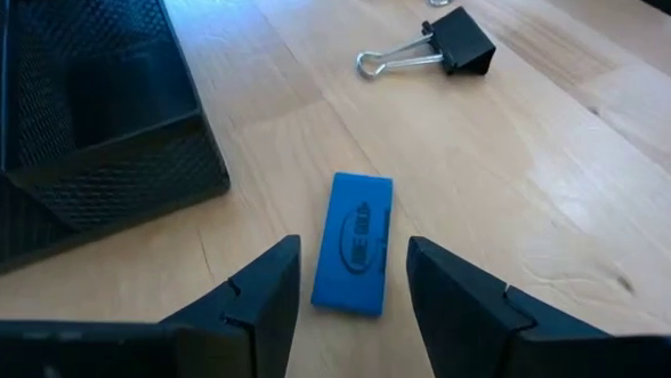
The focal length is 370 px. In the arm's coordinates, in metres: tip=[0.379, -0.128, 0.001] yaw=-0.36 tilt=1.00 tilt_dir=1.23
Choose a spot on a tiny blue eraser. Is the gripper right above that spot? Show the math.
Tiny blue eraser: pixel (353, 255)
Spot straight below the gripper: (351, 254)
Gap right in the image ~ 0.000 m
Gap up in the image ~ -0.001 m
Image right, in the arm's axes = (cos(yaw), sin(yaw)) = (cos(-0.36), sin(-0.36)) = (0.936, -0.352)
Image up, in the arm's axes = (-sin(yaw), cos(yaw)) = (0.352, 0.936)
Move = gap right * image right + gap up * image up = 0.000 * (0.936, -0.352) + (-0.001) * (0.352, 0.936) = (0.000, -0.001) m
New position = tip + move = (0.379, -0.128) + (0.000, -0.001) = (0.379, -0.129) m
Distance to move = sqrt(0.000**2 + (-0.001)**2) = 0.001 m
Lined up (within 0.02 m)? 0.001 < 0.02, so yes
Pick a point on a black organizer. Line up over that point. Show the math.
Black organizer: pixel (83, 151)
Spot straight below the gripper: (351, 254)
Gap right in the image ~ -0.070 m
Gap up in the image ~ 0.014 m
Image right, in the arm's axes = (cos(yaw), sin(yaw)) = (cos(-0.36), sin(-0.36)) = (0.936, -0.352)
Image up, in the arm's axes = (-sin(yaw), cos(yaw)) = (0.352, 0.936)
Move = gap right * image right + gap up * image up = -0.070 * (0.936, -0.352) + 0.014 * (0.352, 0.936) = (-0.061, 0.038) m
New position = tip + move = (0.379, -0.128) + (-0.061, 0.038) = (0.318, -0.090) m
Distance to move = sqrt((-0.061)**2 + 0.038**2) = 0.072 m
Already lined up (within 0.02 m)? 0.072 >= 0.02, so no
